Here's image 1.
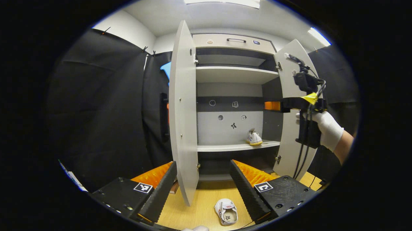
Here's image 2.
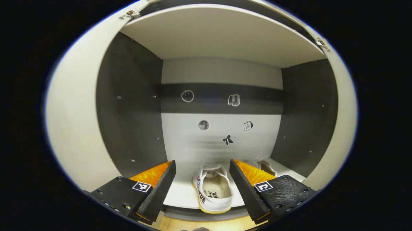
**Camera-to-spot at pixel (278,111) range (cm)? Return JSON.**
{"result_cm": 36}

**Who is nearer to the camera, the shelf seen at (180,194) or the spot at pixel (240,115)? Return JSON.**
{"result": "shelf seen at (180,194)"}

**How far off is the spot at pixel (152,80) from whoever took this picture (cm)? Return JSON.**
{"result_cm": 28}

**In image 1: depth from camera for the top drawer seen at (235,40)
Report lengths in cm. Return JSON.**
{"result_cm": 42}

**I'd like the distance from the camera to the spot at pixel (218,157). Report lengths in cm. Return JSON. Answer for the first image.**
{"result_cm": 71}

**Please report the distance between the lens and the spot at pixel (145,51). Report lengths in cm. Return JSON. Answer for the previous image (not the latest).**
{"result_cm": 75}

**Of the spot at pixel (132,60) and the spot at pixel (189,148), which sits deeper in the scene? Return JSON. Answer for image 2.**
{"result": "spot at pixel (189,148)"}

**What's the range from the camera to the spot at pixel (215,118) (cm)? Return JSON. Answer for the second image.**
{"result_cm": 37}

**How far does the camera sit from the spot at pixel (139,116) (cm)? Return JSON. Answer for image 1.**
{"result_cm": 80}

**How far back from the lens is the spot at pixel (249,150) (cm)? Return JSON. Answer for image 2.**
{"result_cm": 40}

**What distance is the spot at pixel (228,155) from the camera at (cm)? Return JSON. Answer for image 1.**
{"result_cm": 71}

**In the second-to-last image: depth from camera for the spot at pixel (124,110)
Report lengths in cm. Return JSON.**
{"result_cm": 64}

